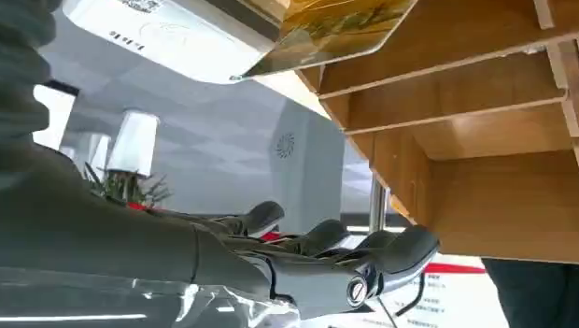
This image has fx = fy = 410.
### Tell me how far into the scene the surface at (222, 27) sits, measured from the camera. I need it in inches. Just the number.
9

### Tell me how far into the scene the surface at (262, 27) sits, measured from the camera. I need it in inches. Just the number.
10

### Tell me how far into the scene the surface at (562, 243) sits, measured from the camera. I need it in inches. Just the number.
8

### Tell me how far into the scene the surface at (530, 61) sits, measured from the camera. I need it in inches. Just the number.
6

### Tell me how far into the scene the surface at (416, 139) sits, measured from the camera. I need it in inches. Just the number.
10

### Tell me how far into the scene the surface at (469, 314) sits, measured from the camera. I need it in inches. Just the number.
180

